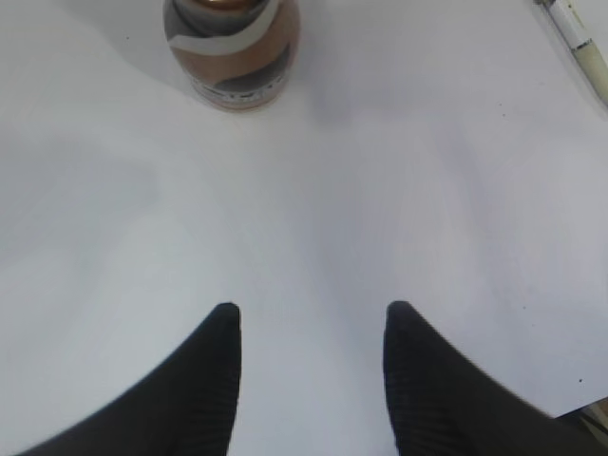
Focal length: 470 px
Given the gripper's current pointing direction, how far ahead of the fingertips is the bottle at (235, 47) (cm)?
8.6 cm.
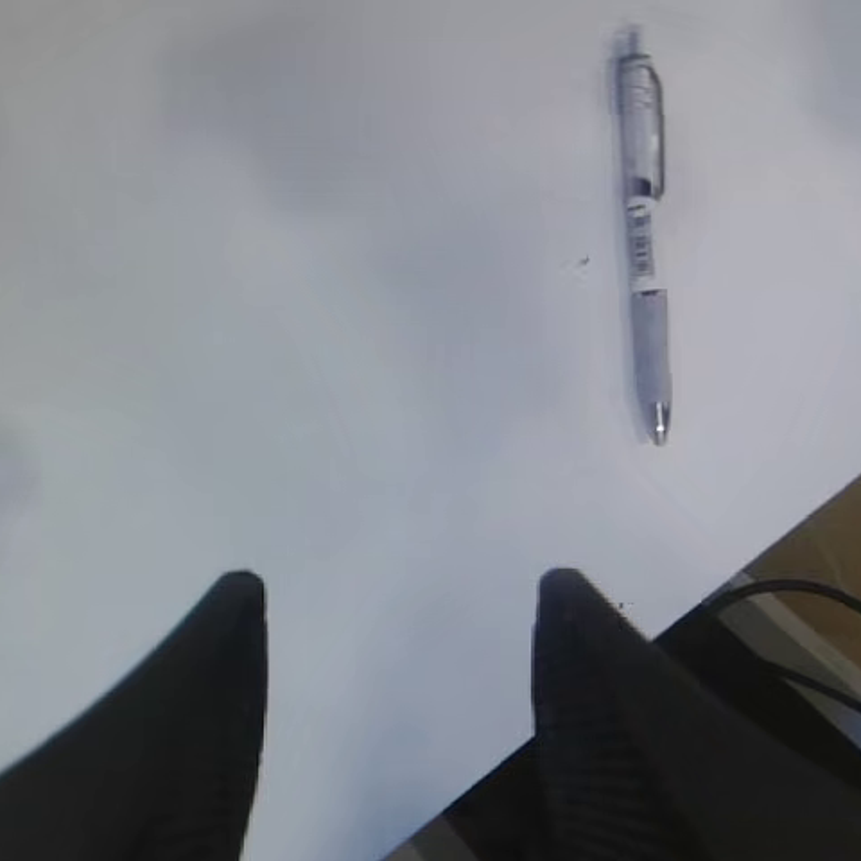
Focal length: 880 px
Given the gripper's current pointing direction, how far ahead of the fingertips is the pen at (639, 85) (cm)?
23.2 cm.
